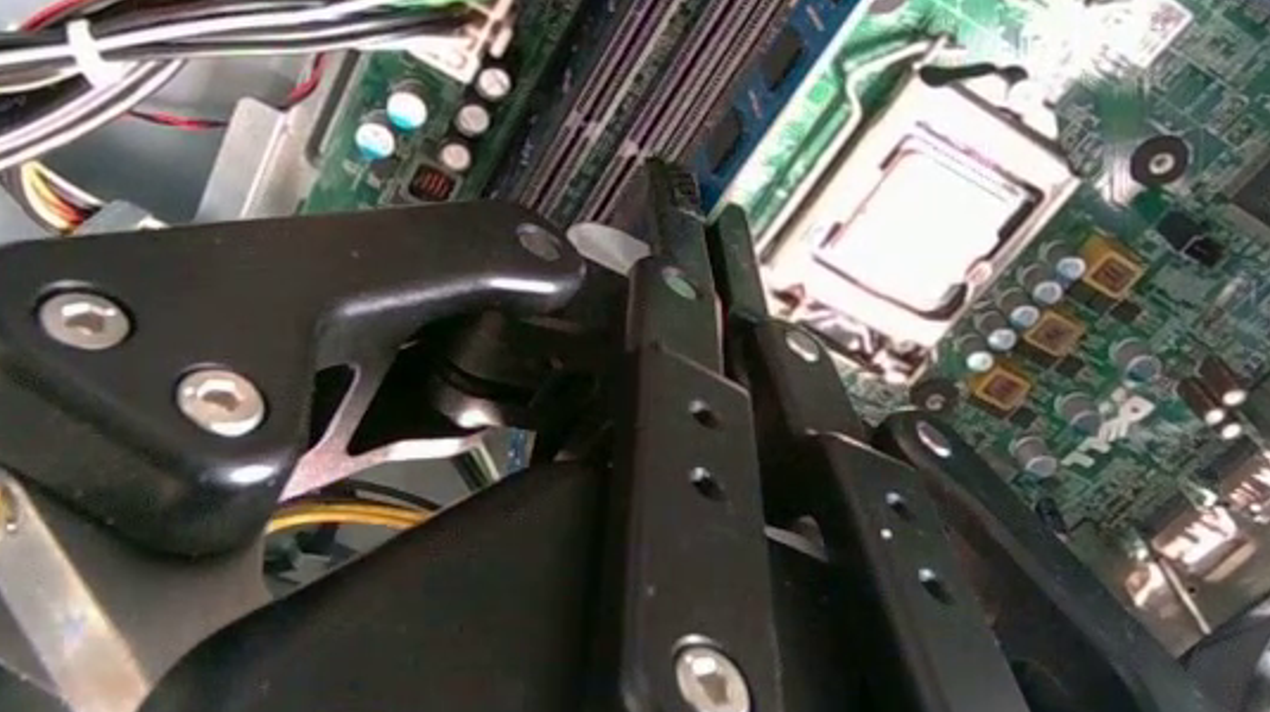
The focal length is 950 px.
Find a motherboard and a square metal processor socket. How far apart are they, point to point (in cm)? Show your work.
Motherboard: at (1019, 70), depth ≈ 18.6 cm
Square metal processor socket: at (943, 188), depth ≈ 19.6 cm
Difference in the image plane ≈ 2.5 cm
Depth difference = 19.6 - 18.6 = 1.0 cm
Total distance = sqrt(difference in the image plane^2 + depth difference^2) = sqrt(2.5^2 + 1.0^2) = 2.7 cm
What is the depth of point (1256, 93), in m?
0.19
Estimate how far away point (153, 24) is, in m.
0.13
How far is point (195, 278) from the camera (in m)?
0.08
